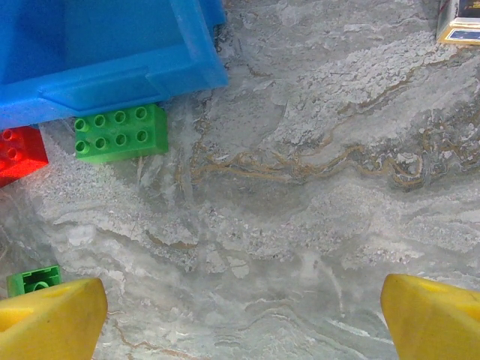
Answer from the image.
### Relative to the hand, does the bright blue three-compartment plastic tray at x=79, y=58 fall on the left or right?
left

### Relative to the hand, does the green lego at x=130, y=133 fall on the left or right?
left

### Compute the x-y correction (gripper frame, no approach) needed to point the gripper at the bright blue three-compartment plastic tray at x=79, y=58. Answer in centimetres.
left: 13.3, up: 6.1

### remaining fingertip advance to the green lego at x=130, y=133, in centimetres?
12.7

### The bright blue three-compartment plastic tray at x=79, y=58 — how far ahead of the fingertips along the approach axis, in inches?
7.4

